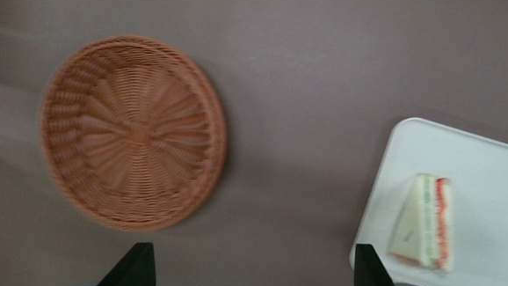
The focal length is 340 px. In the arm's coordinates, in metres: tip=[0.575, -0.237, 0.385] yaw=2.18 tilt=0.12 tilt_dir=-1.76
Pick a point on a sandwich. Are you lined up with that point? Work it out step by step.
Sandwich: at (424, 222)
Where the gripper would land: (294, 153)
Gap right in the image ~ 0.199 m
Gap up in the image ~ -0.105 m
Image right, in the arm's axes = (cos(yaw), sin(yaw)) = (cos(2.18), sin(2.18)) = (-0.572, 0.820)
Image up, in the arm's axes = (-sin(yaw), cos(yaw)) = (-0.820, -0.572)
Move = gap right * image right + gap up * image up = 0.199 * (-0.572, 0.820) + (-0.105) * (-0.820, -0.572) = (-0.028, 0.223) m
New position = tip + move = (0.575, -0.237) + (-0.028, 0.223) = (0.547, -0.014) m
Distance to move = sqrt((-0.028)**2 + 0.223**2) = 0.225 m
Lined up (within 0.02 m)? 0.225 >= 0.02, so no
